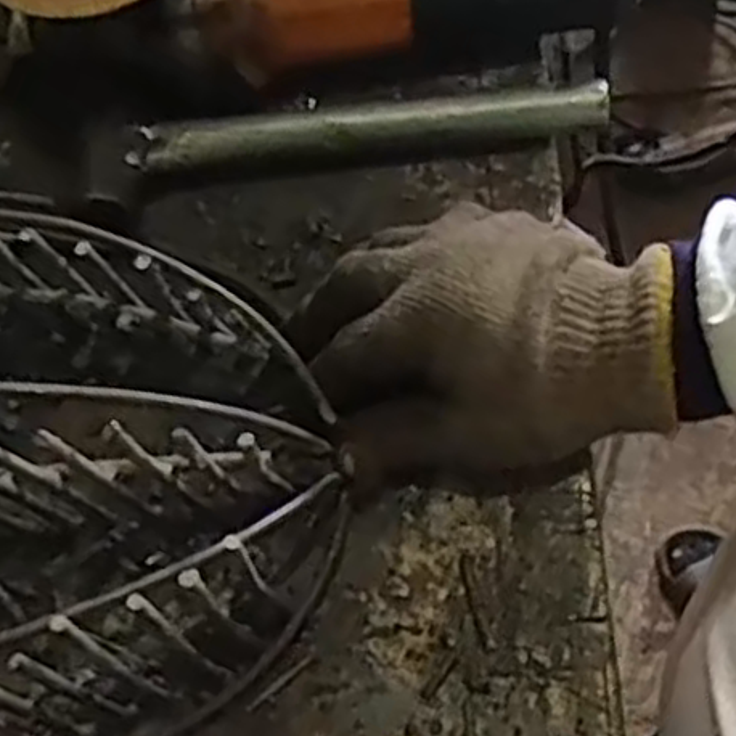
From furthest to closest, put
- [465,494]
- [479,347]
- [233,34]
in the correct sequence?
[233,34] > [465,494] > [479,347]

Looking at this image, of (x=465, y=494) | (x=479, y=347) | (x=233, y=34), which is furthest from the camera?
(x=233, y=34)

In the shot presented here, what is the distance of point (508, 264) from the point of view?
0.40m

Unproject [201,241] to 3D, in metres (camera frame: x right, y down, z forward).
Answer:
(-0.075, -0.058, 0.500)

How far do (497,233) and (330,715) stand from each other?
194 mm

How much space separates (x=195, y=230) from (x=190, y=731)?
21.9 cm

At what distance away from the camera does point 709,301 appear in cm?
36.7

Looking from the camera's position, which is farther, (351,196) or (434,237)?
(351,196)

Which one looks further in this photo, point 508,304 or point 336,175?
point 336,175

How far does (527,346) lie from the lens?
0.39m

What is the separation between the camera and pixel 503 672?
0.41 metres

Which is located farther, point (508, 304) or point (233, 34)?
point (233, 34)

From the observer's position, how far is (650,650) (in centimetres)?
124.6

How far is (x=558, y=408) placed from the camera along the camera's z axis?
395mm

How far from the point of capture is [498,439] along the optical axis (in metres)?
0.41

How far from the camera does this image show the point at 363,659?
1.368 feet

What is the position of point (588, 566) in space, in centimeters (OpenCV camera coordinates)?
(8.6, 7.7, 41.5)

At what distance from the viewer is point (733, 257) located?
373 mm

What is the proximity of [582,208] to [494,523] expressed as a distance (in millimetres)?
978

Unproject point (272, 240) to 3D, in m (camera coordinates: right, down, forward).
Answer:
(-0.043, -0.058, 0.498)

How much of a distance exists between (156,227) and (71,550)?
14.9 cm

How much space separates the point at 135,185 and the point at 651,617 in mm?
965

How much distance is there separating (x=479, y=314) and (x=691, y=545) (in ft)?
3.15
